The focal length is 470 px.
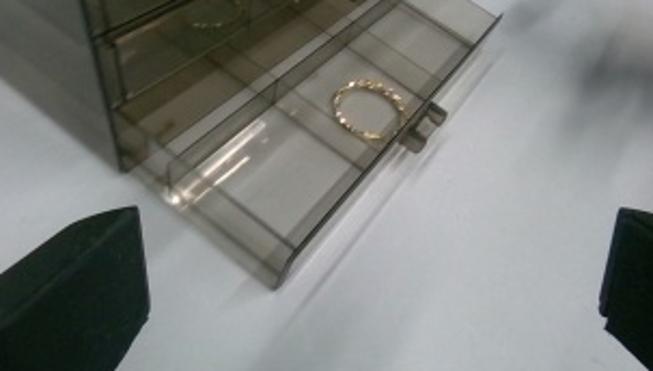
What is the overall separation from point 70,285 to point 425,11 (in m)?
0.310

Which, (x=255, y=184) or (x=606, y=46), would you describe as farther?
(x=606, y=46)

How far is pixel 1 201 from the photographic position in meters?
0.190

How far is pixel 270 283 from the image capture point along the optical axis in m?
0.195

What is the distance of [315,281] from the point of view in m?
0.201

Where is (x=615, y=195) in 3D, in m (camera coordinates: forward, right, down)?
(0.273, 0.171, 0.006)

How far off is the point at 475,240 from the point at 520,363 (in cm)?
6.0

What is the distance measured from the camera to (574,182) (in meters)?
0.271

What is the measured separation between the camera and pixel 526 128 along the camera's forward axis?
28.9 cm

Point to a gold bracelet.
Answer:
[369,106]

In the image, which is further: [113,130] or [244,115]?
[244,115]

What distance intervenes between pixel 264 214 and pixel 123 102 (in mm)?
75

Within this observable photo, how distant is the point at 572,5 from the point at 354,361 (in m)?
0.355

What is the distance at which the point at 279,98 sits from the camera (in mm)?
254

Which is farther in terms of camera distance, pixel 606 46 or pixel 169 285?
pixel 606 46

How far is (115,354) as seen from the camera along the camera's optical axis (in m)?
0.074

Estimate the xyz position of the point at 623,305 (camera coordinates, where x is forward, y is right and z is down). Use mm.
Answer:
(79, 51, 21)

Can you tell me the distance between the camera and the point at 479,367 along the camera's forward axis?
0.195m
